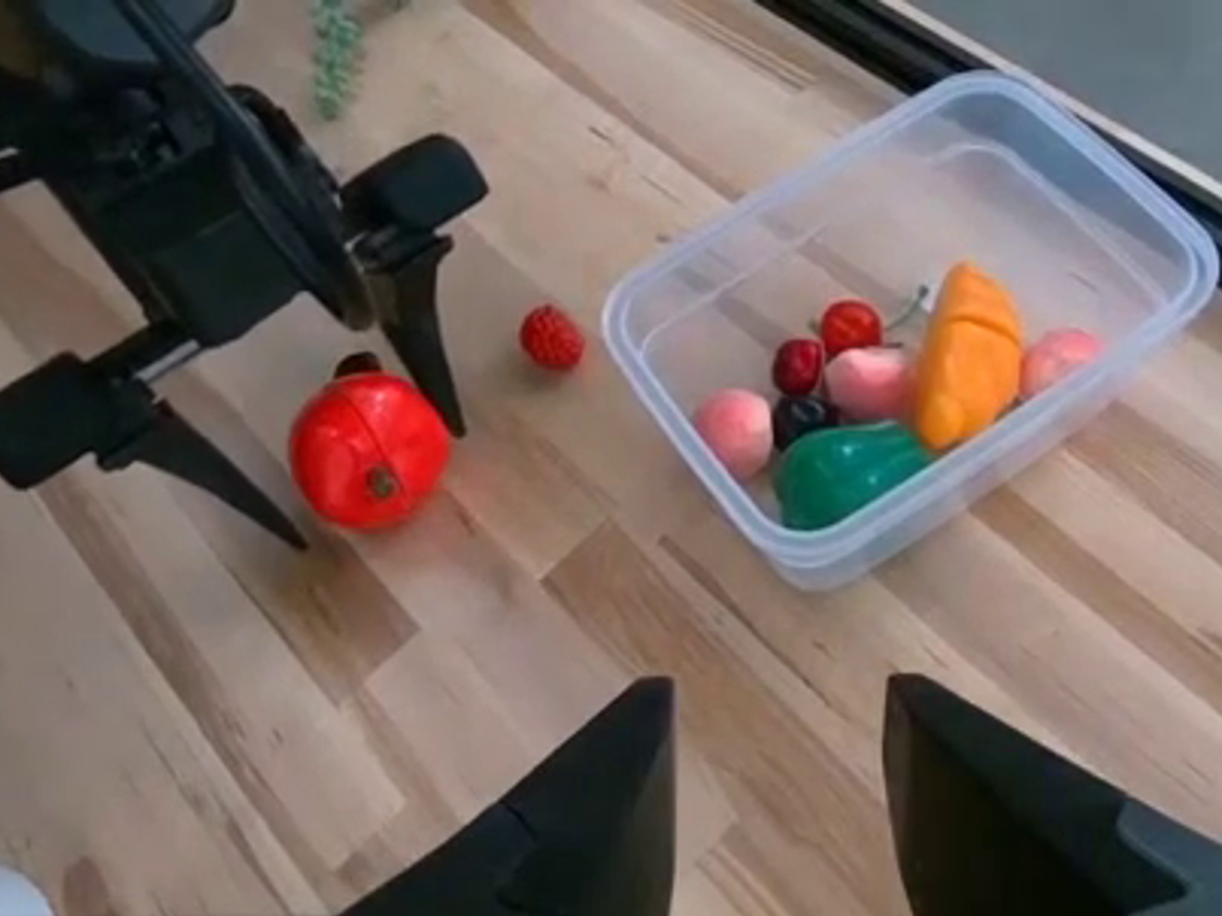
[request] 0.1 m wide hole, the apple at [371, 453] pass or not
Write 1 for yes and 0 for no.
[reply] 1
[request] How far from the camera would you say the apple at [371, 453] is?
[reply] Roughly 36.5 cm.
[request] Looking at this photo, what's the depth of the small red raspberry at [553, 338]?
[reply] Roughly 40.7 cm.
